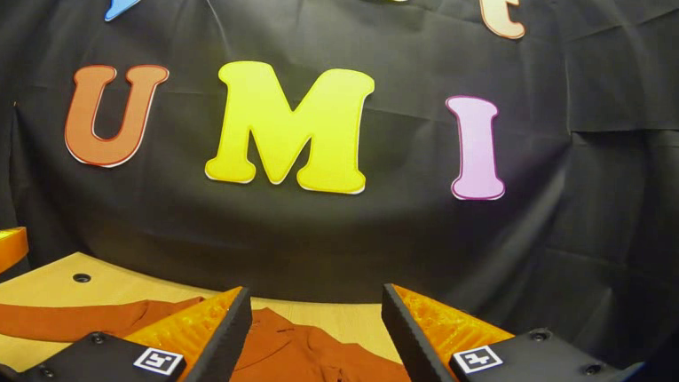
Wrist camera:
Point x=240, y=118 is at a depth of 60cm.
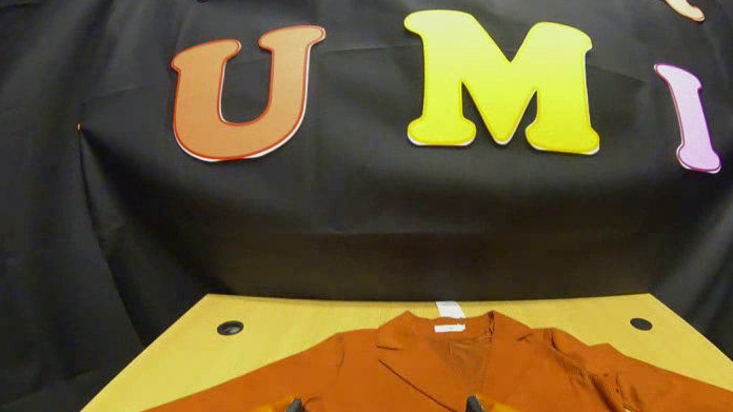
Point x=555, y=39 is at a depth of 50cm.
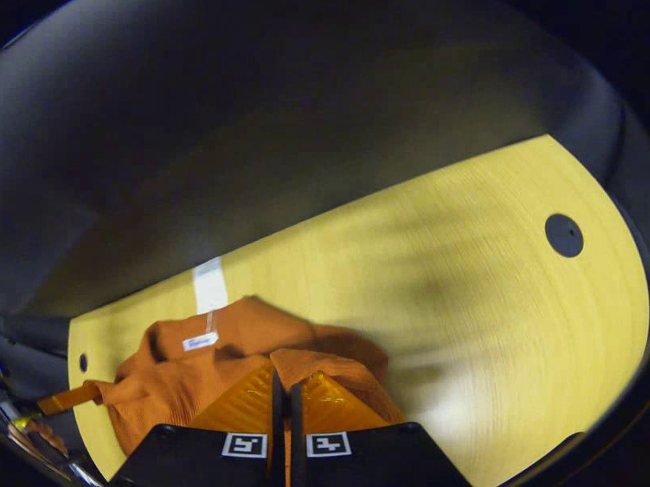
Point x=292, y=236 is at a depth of 30cm.
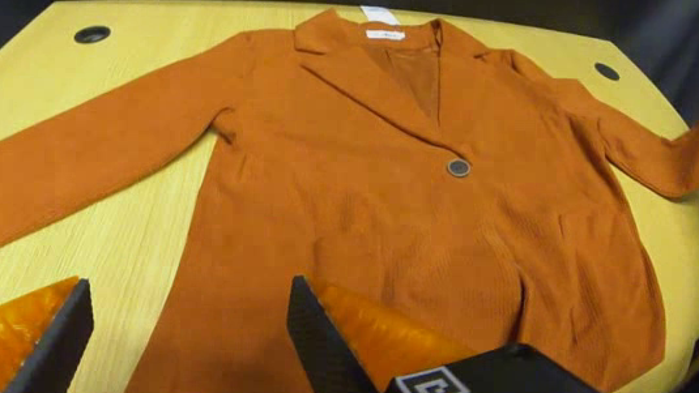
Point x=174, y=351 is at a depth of 22cm.
